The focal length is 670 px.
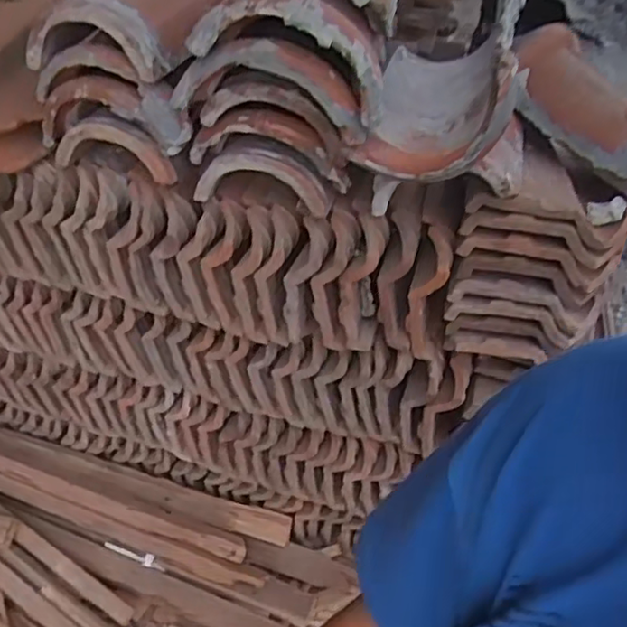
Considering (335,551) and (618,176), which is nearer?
(618,176)

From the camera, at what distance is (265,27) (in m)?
0.737

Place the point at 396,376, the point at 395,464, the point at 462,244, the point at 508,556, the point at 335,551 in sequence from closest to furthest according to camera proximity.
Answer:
the point at 508,556 < the point at 462,244 < the point at 396,376 < the point at 395,464 < the point at 335,551

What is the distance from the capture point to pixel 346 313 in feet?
3.286

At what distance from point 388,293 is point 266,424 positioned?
1.367 ft

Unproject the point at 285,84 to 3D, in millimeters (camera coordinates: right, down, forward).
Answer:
(-34, -270, 785)

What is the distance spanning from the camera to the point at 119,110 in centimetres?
88.6

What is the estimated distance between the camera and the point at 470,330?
101.8cm

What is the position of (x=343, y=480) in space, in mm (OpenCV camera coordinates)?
(58, 318, 1269)

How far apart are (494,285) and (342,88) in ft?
1.201

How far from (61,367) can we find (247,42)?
84.1 cm

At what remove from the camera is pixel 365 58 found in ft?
2.438

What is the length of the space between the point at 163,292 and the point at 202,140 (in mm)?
272

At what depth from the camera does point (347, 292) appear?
0.974 m

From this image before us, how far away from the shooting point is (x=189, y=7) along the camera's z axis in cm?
94.1

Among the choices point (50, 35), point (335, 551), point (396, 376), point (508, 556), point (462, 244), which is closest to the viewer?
point (508, 556)

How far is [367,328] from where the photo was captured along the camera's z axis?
1026 millimetres

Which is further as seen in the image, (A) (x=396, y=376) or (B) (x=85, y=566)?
(B) (x=85, y=566)

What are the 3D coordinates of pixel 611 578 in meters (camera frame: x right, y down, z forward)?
(0.105, 0.094, 0.235)

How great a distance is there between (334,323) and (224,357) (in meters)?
0.241

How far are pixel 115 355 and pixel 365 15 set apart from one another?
0.765 m

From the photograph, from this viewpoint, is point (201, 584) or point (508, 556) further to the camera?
point (201, 584)

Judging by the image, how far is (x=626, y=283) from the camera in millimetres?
2226
